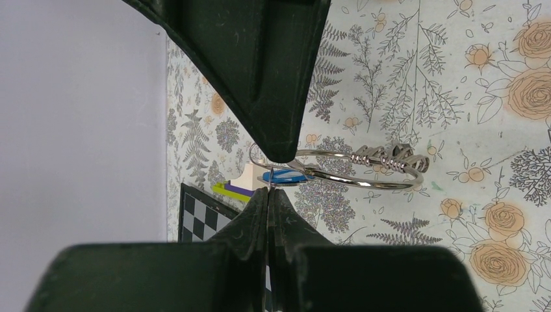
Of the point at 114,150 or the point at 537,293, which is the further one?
the point at 114,150

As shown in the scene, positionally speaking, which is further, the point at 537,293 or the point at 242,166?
the point at 242,166

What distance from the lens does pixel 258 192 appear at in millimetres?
129

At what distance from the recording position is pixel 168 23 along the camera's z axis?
10.4 cm

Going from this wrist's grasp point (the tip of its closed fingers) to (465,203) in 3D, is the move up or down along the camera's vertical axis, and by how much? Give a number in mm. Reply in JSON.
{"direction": "down", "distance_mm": 23}

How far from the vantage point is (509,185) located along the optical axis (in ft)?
0.772

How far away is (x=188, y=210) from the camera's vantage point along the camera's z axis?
0.540 metres

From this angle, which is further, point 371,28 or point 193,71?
point 193,71

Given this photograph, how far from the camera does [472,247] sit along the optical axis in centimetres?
25.6

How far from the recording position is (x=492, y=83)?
23.7cm

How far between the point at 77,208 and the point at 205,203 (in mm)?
262

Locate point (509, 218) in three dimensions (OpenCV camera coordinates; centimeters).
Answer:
(20.0, 5.1, 23.7)

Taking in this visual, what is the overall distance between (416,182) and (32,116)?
0.592 m

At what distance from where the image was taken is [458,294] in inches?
1.16

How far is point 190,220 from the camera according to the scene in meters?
0.540

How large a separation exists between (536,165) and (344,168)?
0.561ft

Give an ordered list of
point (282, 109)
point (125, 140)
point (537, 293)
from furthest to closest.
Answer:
1. point (125, 140)
2. point (537, 293)
3. point (282, 109)

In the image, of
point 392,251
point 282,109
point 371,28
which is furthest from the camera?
point 371,28

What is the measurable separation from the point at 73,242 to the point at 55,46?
0.363m

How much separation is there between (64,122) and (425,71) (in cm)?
57.9

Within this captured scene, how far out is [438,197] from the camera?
0.891ft

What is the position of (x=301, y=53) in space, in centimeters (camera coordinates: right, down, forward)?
(1.0, -4.4, 11.5)

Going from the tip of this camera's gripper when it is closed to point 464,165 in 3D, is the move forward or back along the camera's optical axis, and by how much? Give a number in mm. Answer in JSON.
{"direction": "forward", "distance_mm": 106}

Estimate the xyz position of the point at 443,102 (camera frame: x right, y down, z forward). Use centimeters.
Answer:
(15.8, -5.4, 26.2)

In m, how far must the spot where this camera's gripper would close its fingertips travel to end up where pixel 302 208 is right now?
0.242

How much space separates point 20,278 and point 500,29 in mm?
757

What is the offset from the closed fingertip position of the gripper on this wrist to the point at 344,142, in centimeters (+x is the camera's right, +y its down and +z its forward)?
(8.2, -3.9, 18.4)
